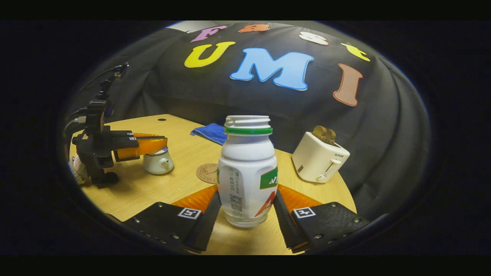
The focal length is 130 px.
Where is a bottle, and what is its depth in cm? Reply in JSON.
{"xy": [247, 162], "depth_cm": 9.4}
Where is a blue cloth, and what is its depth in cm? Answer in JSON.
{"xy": [203, 130], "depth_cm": 50.2}
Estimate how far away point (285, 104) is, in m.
0.49
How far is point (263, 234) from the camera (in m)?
0.15
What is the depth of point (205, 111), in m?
0.64
